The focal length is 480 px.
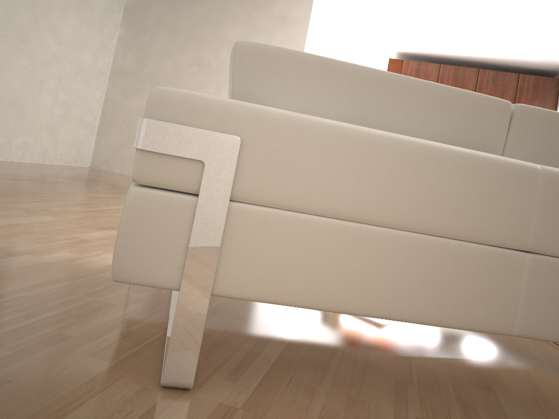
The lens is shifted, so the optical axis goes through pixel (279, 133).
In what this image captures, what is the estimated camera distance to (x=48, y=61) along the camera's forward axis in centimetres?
516

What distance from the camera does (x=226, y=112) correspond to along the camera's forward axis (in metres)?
0.96

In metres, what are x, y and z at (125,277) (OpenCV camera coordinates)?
(-0.29, 0.28, 0.91)

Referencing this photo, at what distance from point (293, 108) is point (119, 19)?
18.6 feet

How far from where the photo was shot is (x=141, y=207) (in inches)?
36.2

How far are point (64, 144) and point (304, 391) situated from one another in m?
5.27

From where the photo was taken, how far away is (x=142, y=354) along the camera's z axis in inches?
41.3

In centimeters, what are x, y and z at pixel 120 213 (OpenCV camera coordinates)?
(-97, 49, 291)

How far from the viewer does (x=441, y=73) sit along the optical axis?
8.07m

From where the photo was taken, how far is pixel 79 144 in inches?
231

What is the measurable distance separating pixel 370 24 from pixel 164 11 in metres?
3.01

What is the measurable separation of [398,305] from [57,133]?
526 centimetres

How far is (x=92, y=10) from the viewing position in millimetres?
5688

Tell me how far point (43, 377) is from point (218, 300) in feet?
2.34

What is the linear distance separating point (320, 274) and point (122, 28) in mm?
5909

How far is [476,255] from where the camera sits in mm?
1046

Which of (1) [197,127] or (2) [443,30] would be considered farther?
(2) [443,30]

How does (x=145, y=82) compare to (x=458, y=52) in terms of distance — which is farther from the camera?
(x=458, y=52)

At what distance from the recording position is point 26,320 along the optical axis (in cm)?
111

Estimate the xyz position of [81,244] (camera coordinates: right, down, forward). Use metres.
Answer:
(-0.81, 0.45, 1.95)

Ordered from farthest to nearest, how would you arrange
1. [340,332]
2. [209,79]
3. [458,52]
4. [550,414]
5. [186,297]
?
[458,52] → [209,79] → [340,332] → [550,414] → [186,297]

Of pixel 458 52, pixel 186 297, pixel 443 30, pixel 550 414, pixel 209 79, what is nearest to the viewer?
pixel 186 297
